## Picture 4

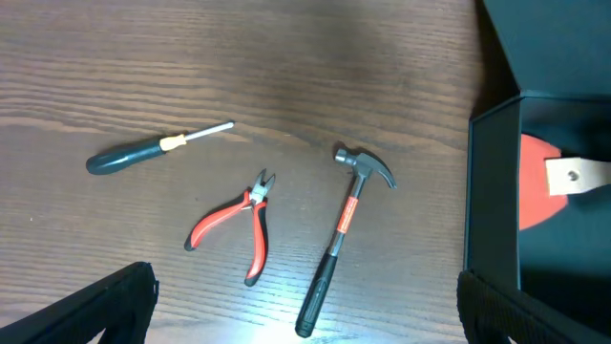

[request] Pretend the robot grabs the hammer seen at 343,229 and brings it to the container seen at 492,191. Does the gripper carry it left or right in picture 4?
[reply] right
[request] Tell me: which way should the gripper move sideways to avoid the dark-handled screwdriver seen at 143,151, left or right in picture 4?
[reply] right
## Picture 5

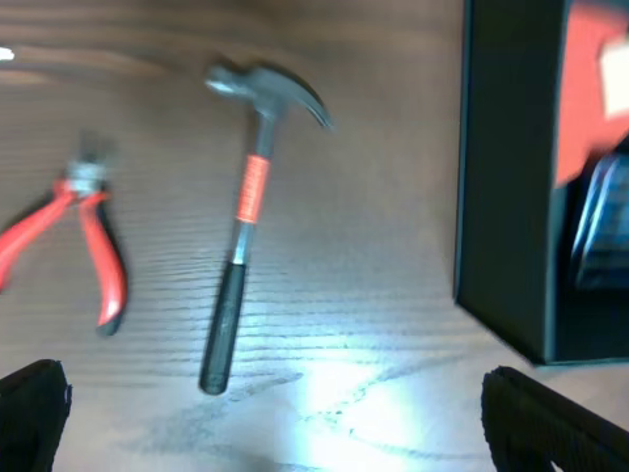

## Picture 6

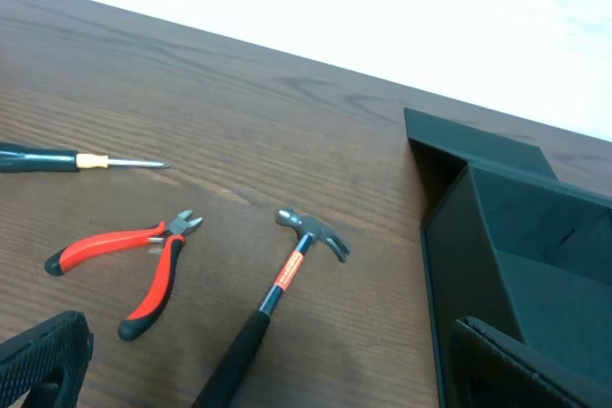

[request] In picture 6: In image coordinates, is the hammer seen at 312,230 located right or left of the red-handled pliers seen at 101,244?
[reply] right
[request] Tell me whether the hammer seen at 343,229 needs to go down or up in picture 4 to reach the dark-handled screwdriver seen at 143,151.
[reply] up
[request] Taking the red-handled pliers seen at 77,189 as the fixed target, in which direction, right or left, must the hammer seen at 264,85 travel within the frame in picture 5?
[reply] left
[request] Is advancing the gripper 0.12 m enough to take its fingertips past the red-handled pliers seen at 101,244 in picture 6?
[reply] no
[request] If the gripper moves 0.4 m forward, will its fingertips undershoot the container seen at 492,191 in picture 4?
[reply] no
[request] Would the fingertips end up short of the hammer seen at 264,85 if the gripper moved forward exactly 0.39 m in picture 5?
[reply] no
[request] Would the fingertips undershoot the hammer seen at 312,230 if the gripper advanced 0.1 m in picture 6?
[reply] yes
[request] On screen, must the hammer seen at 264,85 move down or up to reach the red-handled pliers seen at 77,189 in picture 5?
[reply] down
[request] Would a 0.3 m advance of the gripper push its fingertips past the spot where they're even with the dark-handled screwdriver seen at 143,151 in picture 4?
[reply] yes
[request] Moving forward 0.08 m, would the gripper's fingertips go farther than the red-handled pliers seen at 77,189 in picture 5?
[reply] no
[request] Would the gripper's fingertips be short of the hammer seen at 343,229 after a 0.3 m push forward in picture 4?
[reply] no
